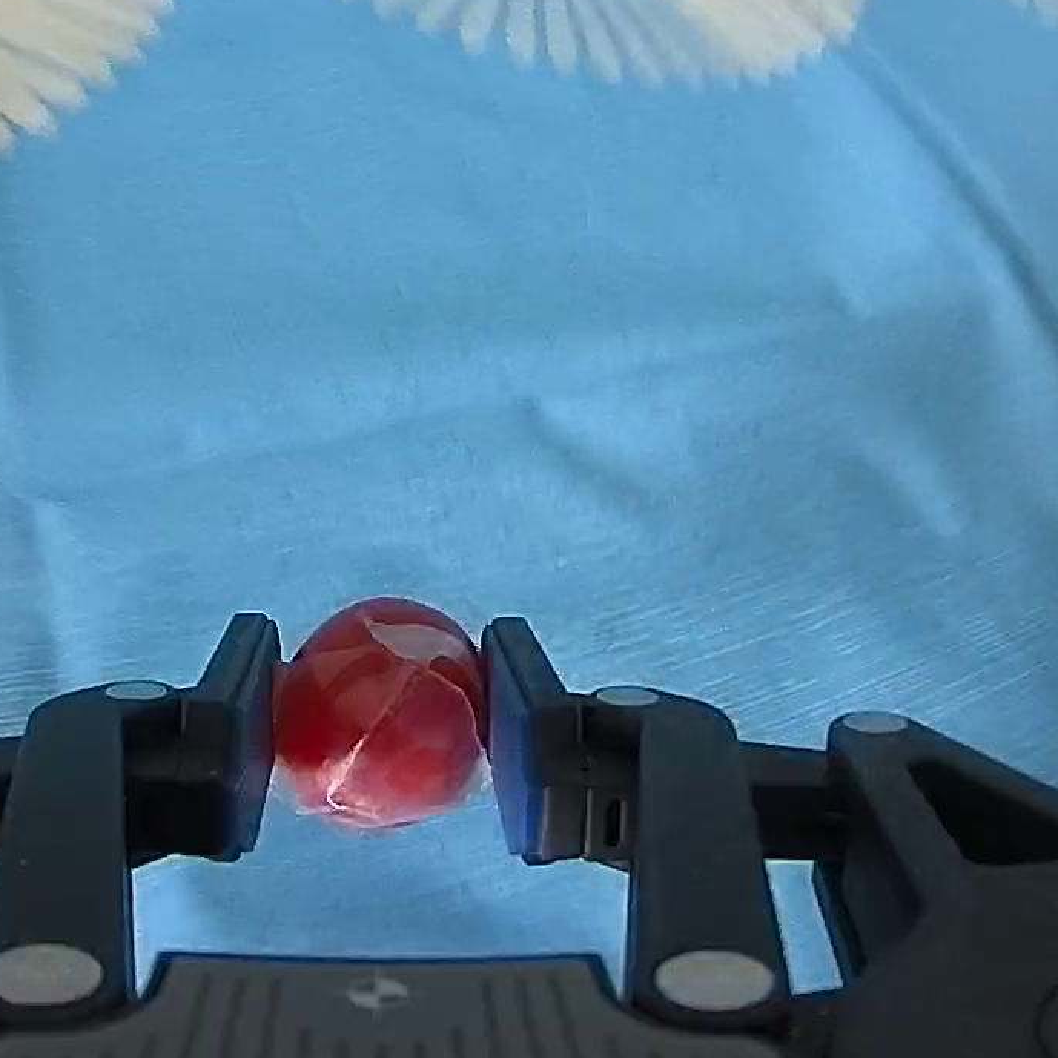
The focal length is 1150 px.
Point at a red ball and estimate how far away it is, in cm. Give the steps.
Position in the image: (381, 710)
Edge pixels: (379, 598), (379, 826)
Span in pixels = 826 − 598 = 228 px
Physical span ≈ 2.9 cm
Depth = focal length × physical span ÷ span in pixels = 1150 × 2.9 ÷ 228 = 14.6 cm
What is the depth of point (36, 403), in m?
0.260
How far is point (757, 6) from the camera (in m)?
0.403
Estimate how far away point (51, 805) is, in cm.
8.1
